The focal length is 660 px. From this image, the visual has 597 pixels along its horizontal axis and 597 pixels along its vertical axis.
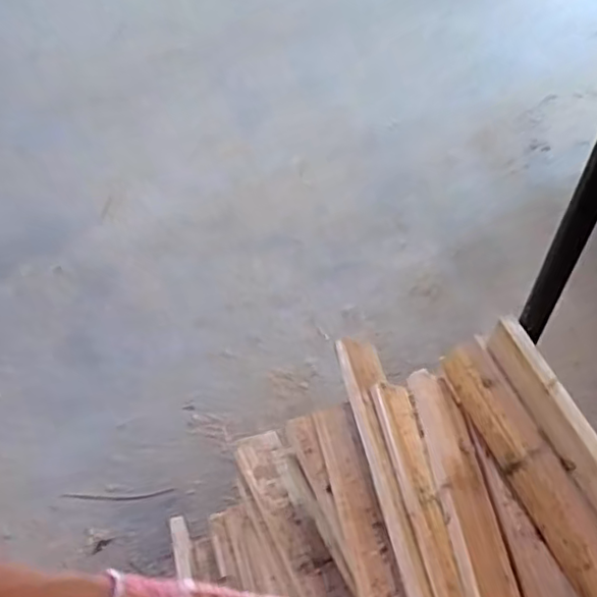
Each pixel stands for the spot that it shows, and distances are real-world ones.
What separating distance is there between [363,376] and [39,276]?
3.651 ft

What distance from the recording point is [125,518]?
49.64 inches

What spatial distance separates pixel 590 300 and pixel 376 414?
116.3 centimetres

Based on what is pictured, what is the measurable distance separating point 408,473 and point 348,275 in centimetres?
98.2

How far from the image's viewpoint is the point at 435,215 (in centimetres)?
194.6

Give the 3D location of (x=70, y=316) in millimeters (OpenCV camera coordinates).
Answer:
(-527, 48, 1609)

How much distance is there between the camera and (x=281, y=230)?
181.0 cm

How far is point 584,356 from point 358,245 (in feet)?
2.10

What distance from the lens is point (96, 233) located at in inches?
67.92

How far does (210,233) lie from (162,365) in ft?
1.41

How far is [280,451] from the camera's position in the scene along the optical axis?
0.90 metres

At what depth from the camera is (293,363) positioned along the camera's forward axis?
1.52 metres

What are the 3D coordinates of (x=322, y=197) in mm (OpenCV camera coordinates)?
(80, -287, 1921)

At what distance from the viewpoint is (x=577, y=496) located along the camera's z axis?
695 mm

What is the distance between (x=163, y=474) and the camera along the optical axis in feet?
4.27

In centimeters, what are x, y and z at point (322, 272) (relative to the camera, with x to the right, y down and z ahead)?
(7.1, -6.2, 170.6)

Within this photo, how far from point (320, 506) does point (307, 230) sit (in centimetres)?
113.6

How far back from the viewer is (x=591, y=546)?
0.67 m
